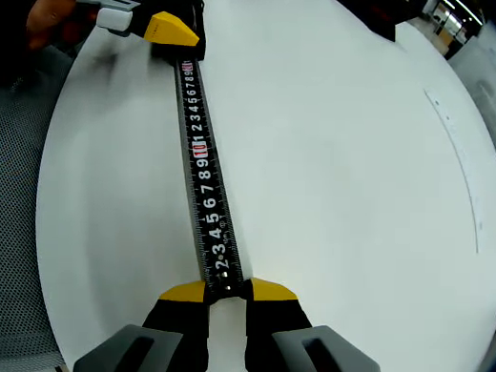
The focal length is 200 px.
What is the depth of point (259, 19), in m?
0.223
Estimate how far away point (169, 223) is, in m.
0.138
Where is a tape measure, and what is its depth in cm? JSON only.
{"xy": [212, 223], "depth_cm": 11.6}
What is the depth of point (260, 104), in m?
0.169
